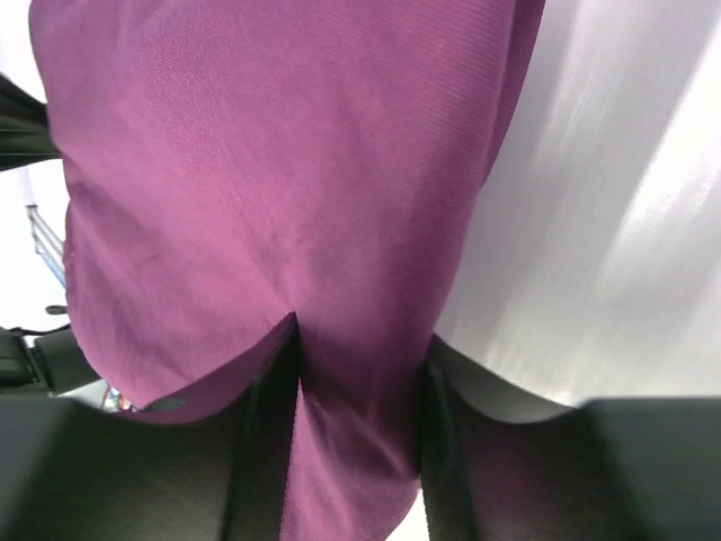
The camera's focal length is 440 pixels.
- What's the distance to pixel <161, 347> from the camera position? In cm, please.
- 20.4 centimetres.
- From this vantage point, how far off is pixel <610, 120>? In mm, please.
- 106 millimetres.
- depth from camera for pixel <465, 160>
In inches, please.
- 3.6 inches.
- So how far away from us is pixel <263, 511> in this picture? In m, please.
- 0.080 metres.
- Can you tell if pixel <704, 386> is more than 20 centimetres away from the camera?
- No.
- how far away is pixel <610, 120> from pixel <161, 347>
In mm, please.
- 197 millimetres.
